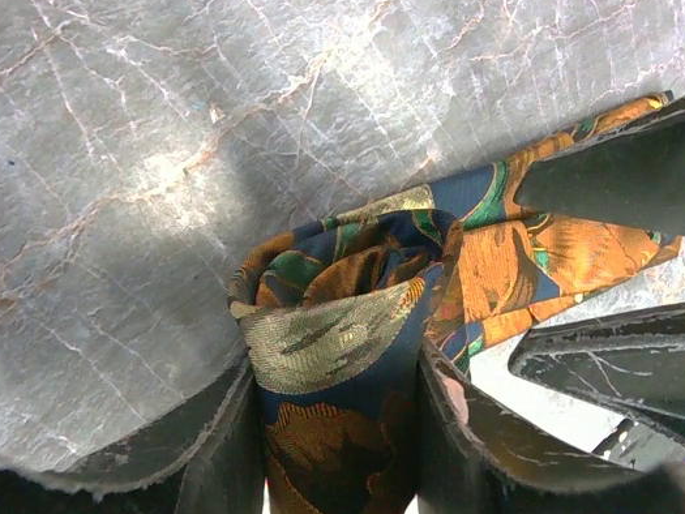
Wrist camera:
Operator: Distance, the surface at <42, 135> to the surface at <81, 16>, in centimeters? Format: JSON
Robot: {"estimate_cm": 2.9}
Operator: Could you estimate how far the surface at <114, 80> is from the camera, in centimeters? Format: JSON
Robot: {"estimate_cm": 13.7}
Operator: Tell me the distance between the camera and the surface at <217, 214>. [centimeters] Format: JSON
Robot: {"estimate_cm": 15.4}
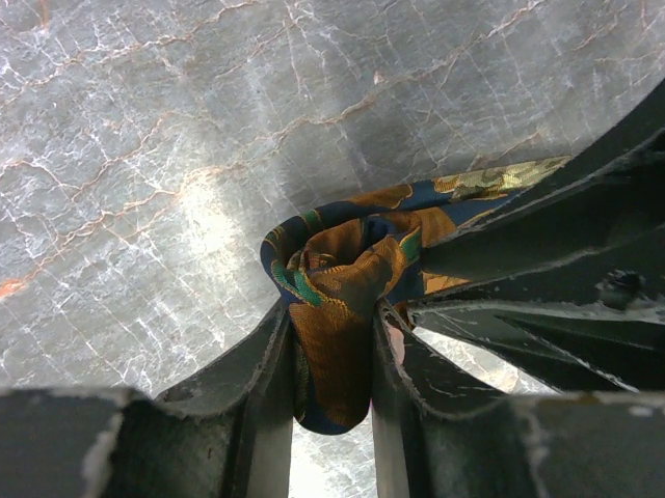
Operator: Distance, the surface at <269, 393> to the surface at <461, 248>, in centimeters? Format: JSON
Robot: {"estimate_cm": 9.3}
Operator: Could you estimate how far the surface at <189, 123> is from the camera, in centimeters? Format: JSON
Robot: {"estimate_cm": 18.7}
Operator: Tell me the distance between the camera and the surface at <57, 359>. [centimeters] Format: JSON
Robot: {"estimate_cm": 20.8}
